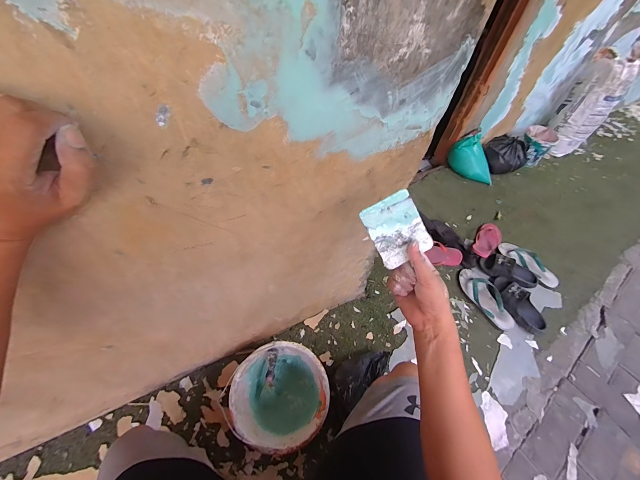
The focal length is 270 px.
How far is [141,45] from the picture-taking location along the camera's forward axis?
0.732 ft

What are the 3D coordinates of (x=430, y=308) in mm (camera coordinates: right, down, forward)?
(165, 103, 408)

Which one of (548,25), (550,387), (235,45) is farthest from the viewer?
(548,25)

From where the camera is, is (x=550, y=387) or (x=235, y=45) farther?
(x=550, y=387)

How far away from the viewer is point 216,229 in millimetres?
426

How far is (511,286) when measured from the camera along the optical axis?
1.041 meters

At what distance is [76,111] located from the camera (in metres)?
0.237

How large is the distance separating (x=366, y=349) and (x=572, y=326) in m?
0.839

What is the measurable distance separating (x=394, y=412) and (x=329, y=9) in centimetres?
66.3

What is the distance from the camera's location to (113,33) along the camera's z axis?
211mm

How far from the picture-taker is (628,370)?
993mm

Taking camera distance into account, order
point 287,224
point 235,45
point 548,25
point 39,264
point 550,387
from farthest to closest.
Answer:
point 548,25, point 550,387, point 287,224, point 39,264, point 235,45

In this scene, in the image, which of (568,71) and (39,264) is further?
(568,71)

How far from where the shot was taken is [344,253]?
0.710 metres

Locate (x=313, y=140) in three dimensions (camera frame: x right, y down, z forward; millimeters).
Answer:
(-10, -137, 377)

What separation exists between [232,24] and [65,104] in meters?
0.157

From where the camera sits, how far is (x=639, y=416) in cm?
91.7

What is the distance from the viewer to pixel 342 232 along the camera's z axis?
619mm

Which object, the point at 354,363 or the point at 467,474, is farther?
the point at 354,363

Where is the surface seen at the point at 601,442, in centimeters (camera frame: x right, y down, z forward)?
(89.8, 64.8, 87.3)

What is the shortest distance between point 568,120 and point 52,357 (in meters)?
2.381

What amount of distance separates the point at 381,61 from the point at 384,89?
39 millimetres

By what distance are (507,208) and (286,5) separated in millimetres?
1470
